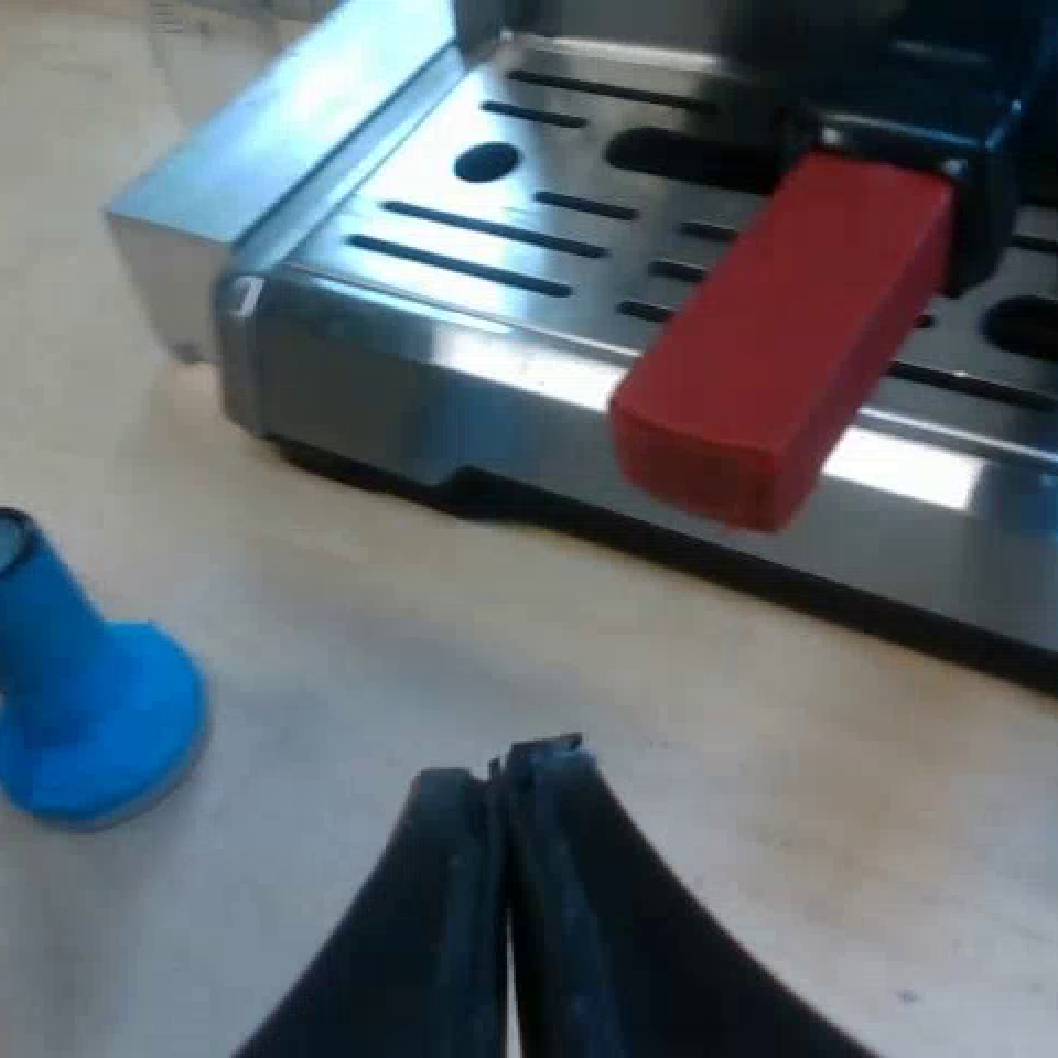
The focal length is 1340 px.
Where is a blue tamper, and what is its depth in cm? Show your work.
Location: (60, 684)
Endpoints: (20, 512), (129, 812)
Apparent size = √((129 − 20)² + (812 − 512)²) = 319 px
Actual size ≈ 7.2 cm
Depth = focal length × actual size ÷ apparent size = 1340 × 7.2 ÷ 319 = 30.2 cm
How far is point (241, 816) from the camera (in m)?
0.303
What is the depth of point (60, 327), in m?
0.445
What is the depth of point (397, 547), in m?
0.349
